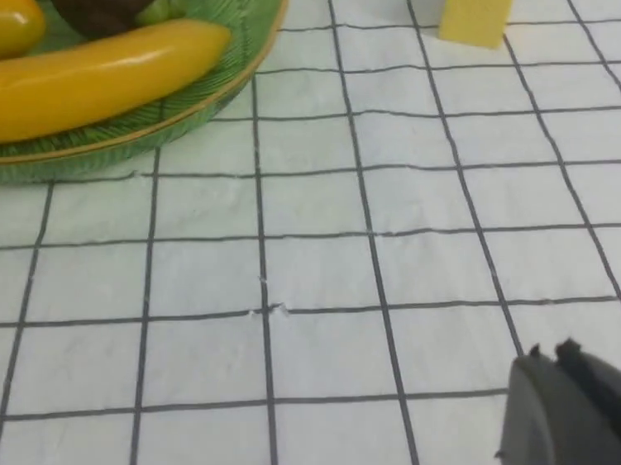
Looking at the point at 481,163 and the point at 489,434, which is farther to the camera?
the point at 481,163

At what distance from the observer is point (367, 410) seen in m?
0.283

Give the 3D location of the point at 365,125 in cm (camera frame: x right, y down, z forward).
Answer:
(2.8, -5.5, 38.9)

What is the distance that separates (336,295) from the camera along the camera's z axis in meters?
0.317

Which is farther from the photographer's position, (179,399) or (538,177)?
(538,177)

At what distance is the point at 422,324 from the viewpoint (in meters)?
0.310

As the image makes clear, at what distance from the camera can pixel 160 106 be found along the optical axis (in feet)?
1.288

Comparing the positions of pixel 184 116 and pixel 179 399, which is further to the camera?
pixel 184 116

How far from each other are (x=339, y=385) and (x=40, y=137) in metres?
0.197

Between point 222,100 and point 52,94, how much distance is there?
8.1 centimetres

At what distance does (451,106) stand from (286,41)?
105 mm

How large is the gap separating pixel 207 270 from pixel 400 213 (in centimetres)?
9.4

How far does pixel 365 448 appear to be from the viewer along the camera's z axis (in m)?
0.273

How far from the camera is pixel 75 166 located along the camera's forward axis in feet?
1.071

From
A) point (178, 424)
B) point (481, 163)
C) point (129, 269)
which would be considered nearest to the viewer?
point (178, 424)

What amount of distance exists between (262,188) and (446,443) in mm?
146

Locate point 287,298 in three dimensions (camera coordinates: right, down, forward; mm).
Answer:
(-10, 28, 315)

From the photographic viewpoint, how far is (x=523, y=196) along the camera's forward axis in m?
0.361

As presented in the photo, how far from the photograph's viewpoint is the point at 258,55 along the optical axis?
0.358 meters

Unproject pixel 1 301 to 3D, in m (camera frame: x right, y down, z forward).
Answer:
(-0.130, 0.029, 0.308)

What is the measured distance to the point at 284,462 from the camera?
0.268 m

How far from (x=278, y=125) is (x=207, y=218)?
0.073 meters

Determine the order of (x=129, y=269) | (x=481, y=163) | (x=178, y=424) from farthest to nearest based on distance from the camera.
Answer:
(x=481, y=163) → (x=129, y=269) → (x=178, y=424)
